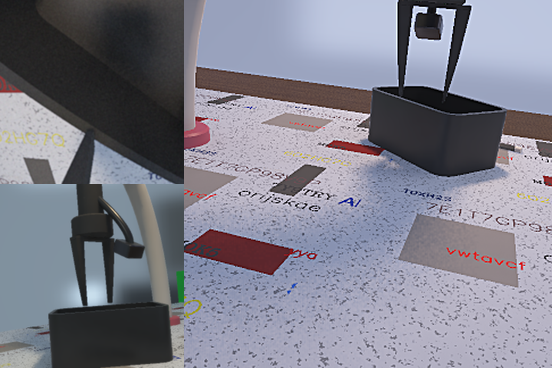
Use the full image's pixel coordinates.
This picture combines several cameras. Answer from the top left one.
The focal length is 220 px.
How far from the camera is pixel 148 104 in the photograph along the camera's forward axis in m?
0.173

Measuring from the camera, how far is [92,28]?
0.546 feet

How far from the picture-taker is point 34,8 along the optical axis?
6.35 inches

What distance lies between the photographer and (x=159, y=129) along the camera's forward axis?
0.494ft

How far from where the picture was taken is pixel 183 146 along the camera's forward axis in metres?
0.155

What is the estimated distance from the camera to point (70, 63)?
140mm

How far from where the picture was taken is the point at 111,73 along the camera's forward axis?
17.2 centimetres

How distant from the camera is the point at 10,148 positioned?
243mm

